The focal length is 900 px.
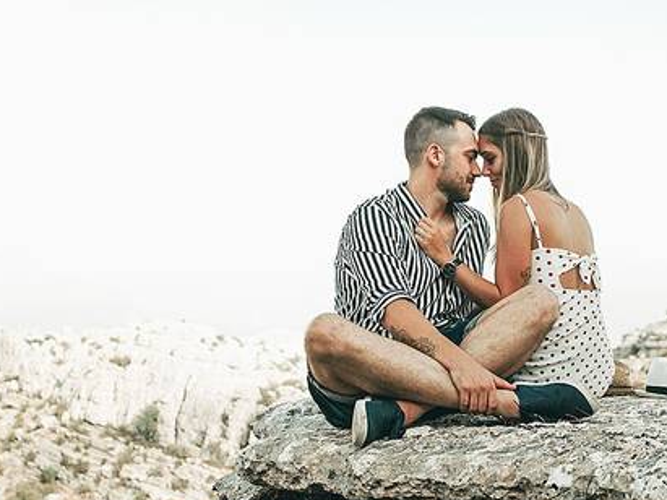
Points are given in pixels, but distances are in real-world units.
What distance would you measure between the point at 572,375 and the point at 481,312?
2.52 ft

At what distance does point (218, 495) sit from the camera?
7.65 metres

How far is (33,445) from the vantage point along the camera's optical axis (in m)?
40.5

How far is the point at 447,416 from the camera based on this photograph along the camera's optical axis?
573 cm

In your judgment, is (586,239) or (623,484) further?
(586,239)

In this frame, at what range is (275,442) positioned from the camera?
250 inches

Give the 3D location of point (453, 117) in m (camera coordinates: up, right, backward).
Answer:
(0.92, 0.85, -6.25)

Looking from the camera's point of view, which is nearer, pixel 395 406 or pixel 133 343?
pixel 395 406

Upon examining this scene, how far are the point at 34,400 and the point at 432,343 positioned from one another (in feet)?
144

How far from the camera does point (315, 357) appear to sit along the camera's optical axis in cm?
574

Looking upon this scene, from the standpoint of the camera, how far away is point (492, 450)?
16.4 ft

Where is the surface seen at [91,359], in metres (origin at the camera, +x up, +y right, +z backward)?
(-5.87, -12.51, -49.73)

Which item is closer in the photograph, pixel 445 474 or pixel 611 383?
pixel 445 474

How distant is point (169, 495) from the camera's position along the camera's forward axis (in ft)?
123

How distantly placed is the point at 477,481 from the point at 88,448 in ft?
128

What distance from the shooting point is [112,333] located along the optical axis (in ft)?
185

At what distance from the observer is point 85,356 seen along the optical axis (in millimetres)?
50672

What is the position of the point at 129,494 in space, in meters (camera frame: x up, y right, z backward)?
(-9.80, -7.99, -37.13)

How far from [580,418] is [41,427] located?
40682 mm

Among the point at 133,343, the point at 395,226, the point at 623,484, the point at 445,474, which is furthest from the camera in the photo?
the point at 133,343

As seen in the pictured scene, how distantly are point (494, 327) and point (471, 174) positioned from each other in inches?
47.2

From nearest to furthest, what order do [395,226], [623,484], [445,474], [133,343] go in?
[623,484], [445,474], [395,226], [133,343]

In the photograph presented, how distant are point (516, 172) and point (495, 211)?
305mm
